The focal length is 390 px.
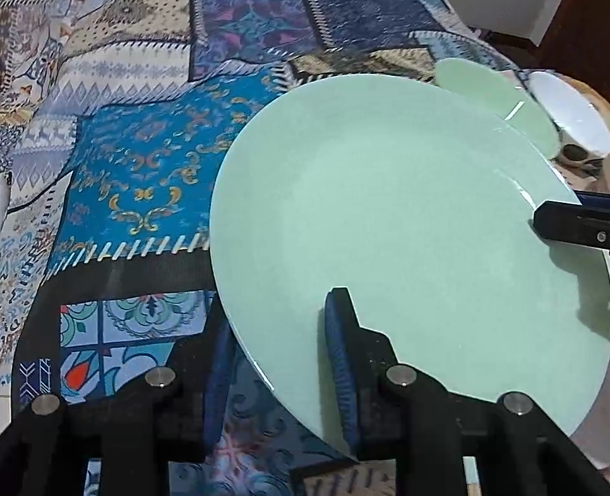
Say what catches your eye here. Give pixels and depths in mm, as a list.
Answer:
- patchwork cloth [133, 176]: 265 mm

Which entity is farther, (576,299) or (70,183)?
(70,183)

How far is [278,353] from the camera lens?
0.11m

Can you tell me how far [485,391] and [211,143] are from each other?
0.26 meters

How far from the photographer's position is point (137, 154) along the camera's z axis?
0.28m

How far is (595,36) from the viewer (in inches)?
57.04

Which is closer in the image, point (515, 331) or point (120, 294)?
point (515, 331)

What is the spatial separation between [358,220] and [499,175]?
85mm

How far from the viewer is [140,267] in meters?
0.23

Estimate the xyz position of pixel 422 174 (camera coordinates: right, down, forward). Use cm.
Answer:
(5.2, -3.1, 16.2)

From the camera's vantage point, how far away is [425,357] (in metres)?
0.13

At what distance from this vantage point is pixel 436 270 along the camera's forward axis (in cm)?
14.7

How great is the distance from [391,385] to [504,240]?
11.4cm

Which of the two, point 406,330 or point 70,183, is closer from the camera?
point 406,330

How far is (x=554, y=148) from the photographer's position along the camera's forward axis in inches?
12.12

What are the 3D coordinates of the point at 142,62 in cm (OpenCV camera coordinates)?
(-21.0, -23.5, 42.8)

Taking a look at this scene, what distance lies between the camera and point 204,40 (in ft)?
1.52

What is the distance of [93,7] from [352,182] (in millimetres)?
664
